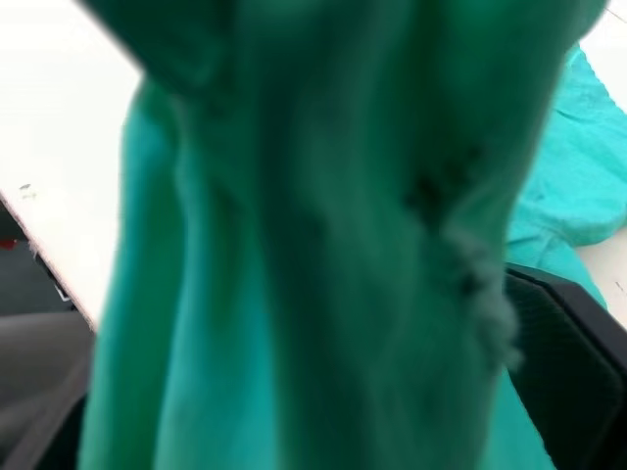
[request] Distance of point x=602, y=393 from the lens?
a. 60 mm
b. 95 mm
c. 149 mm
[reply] a
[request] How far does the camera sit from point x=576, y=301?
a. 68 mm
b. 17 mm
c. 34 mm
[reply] a
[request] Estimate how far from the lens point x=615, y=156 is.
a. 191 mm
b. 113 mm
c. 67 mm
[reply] a
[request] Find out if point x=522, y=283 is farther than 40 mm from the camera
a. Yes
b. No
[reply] a
